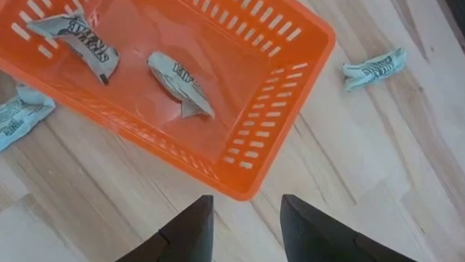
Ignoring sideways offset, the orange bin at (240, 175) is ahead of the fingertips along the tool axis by 0.067 m.
